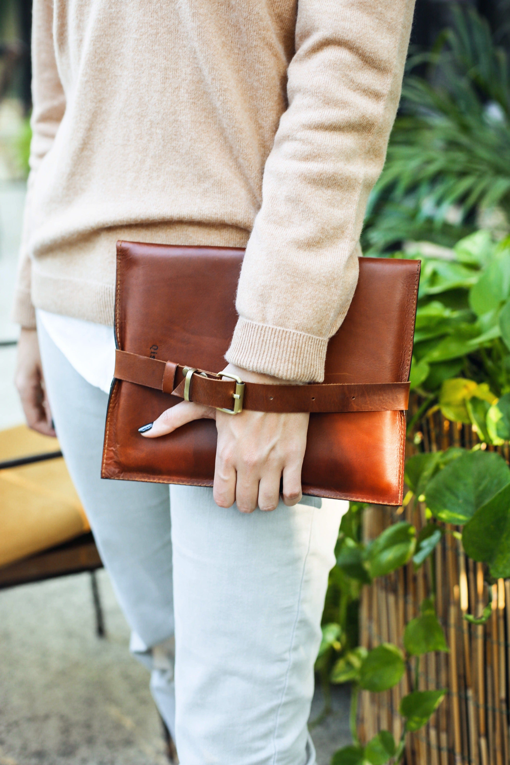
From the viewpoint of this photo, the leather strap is 715 millimeters away.
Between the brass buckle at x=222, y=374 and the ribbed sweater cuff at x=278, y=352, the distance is 58 millimeters.
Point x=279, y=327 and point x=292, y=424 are 89 millimeters apart.
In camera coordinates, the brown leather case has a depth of 770 millimeters.
